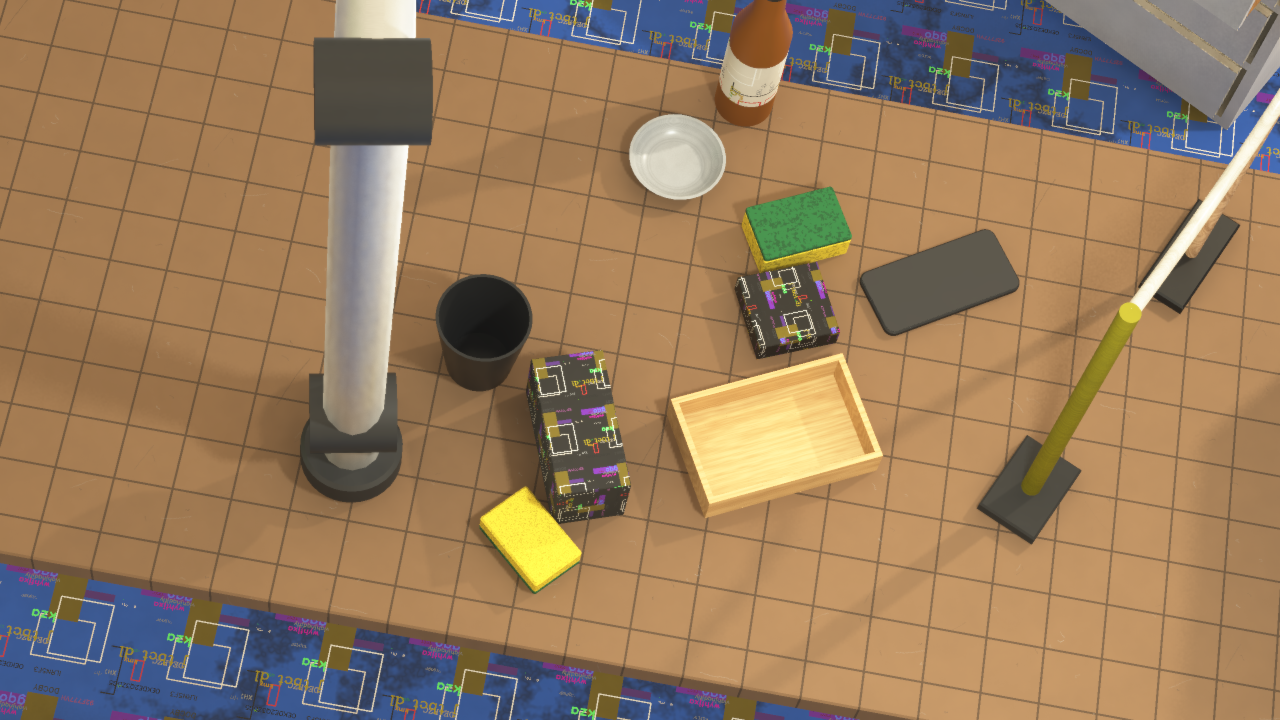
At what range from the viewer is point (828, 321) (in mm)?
2920

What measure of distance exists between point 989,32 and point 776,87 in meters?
1.23

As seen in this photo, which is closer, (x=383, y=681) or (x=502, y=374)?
(x=502, y=374)

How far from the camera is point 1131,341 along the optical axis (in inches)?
117.15

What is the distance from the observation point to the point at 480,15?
408.1 centimetres

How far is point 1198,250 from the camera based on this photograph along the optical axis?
117.78 inches

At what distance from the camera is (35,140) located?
2.94 metres

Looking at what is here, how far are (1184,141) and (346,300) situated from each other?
2014 millimetres

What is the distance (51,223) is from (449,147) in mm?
399

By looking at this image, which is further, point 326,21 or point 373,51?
point 326,21

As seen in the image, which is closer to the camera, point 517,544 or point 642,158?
point 517,544

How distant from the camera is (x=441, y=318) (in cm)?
282.0

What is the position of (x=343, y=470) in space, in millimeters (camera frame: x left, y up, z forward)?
(277, -103, 2792)

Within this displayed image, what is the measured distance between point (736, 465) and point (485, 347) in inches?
10.59

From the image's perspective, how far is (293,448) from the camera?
9.297ft

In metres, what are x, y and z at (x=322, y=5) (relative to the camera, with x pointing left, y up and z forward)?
(0.324, 0.362, 3.044)

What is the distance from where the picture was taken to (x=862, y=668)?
9.181 ft
